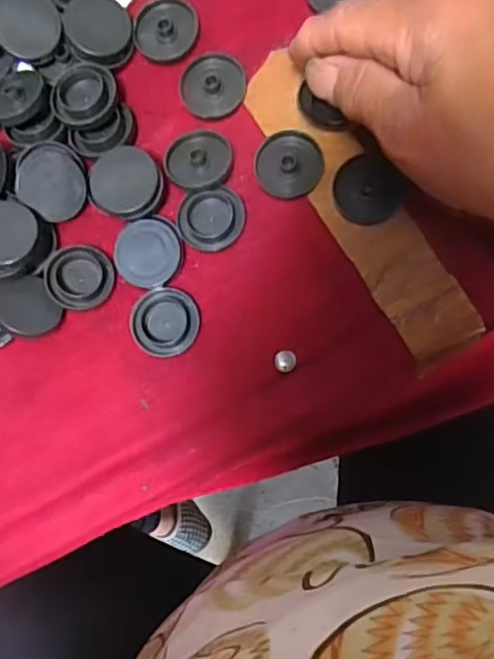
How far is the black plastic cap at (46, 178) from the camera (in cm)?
30.3
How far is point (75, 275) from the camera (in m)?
0.303
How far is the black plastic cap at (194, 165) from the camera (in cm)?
30.3
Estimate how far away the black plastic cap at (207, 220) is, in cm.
30.1
